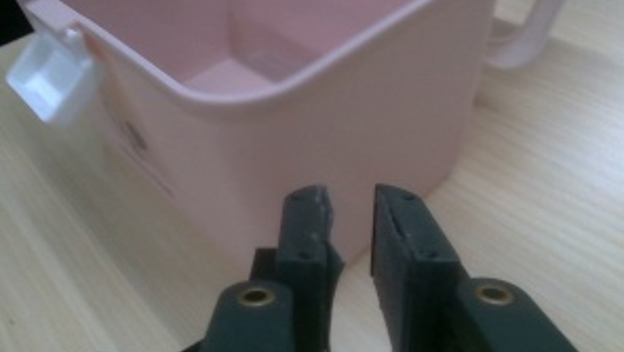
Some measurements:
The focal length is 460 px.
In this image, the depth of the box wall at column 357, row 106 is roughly 6.4 inches.
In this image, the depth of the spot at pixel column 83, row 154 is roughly 12.2 inches.
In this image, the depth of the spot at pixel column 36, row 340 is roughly 8.7 inches.
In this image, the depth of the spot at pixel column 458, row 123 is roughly 9.4 inches.
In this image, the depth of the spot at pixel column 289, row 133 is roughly 5.7 inches.
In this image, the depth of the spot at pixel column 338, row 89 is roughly 5.8 inches.
